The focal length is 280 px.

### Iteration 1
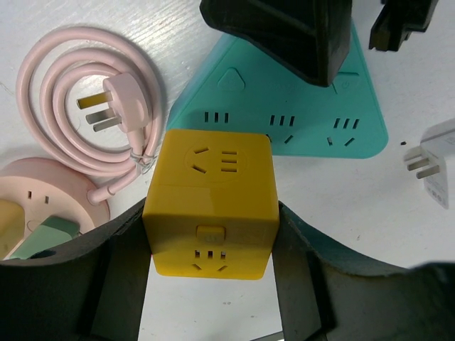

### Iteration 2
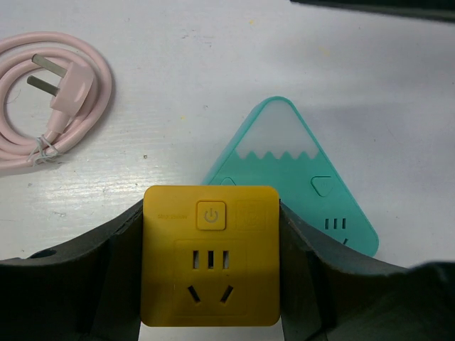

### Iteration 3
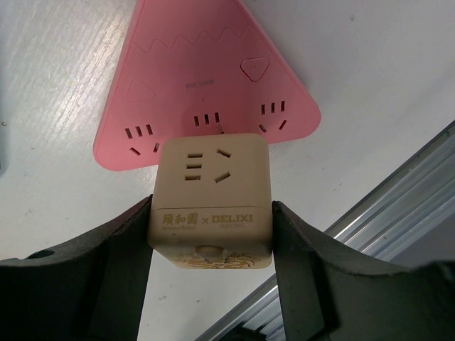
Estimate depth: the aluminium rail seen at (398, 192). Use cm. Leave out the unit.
26.9
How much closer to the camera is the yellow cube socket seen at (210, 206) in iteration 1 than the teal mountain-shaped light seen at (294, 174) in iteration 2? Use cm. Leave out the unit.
6.4
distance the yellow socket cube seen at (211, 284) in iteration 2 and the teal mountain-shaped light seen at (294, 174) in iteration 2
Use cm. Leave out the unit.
9.8
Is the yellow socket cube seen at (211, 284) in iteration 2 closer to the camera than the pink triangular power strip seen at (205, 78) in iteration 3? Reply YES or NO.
YES
